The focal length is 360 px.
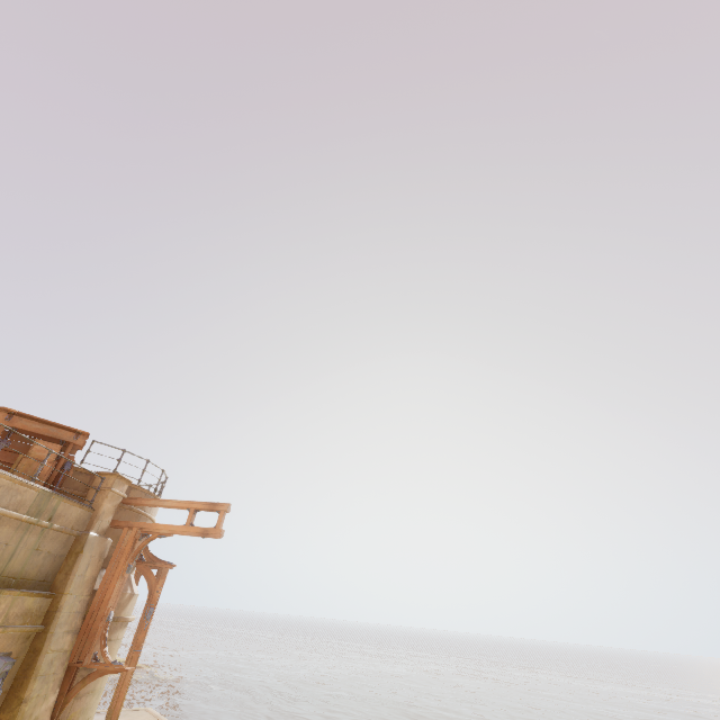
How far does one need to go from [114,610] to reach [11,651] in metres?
2.33

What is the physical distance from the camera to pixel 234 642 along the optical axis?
7975 centimetres

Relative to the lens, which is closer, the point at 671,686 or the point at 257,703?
the point at 257,703

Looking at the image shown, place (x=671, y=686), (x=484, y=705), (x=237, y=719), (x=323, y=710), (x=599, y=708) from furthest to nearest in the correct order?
(x=671, y=686) → (x=599, y=708) → (x=484, y=705) → (x=323, y=710) → (x=237, y=719)

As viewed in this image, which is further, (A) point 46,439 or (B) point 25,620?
(A) point 46,439

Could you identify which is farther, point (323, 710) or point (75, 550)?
point (323, 710)

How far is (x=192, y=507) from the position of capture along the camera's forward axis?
461 inches

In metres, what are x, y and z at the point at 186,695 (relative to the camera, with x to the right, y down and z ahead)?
(-14.56, 28.13, 30.16)

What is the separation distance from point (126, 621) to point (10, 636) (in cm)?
384

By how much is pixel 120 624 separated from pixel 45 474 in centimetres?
554

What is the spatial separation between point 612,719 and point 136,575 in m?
51.1

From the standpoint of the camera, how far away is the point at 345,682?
145ft

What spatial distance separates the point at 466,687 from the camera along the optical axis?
4888 cm

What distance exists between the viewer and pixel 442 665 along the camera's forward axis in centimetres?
7531

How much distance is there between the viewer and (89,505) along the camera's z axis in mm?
10609

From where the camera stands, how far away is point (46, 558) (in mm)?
9250

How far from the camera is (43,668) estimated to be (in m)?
8.58

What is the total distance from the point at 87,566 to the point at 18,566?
180 centimetres

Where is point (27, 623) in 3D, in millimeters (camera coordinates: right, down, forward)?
(-7957, 6315, 8617)

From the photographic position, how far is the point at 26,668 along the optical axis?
8453 millimetres

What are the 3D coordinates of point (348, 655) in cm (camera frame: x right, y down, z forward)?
(-253, 6322, 7706)

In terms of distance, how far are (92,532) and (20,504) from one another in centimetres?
239

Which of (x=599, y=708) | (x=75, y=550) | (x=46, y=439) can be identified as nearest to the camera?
(x=75, y=550)
